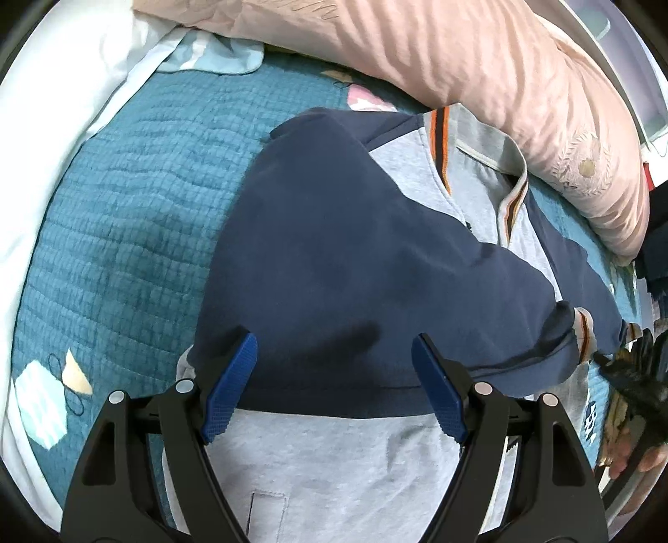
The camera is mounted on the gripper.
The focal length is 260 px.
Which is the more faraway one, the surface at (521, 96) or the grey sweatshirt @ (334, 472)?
the surface at (521, 96)
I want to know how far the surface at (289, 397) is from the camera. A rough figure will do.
about 122mm
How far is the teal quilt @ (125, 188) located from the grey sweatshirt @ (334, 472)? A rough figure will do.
about 234mm
